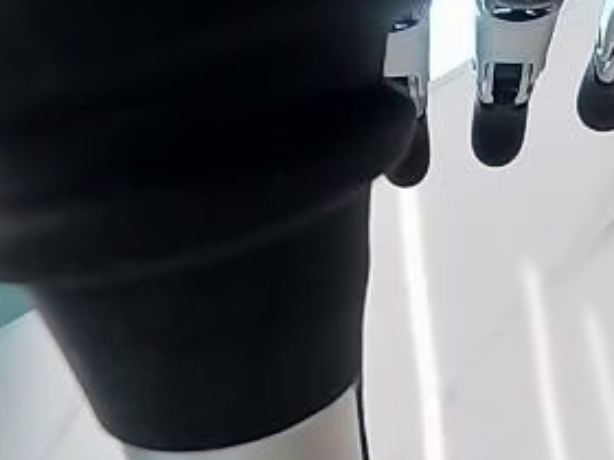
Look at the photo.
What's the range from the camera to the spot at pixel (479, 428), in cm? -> around 64 centimetres
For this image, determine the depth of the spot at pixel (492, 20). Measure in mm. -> around 159 millimetres
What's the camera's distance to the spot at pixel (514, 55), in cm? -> around 17 centimetres
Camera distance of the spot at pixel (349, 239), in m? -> around 0.07 metres
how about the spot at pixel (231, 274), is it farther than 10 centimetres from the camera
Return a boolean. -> false
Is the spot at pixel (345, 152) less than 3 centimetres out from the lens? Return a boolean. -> false
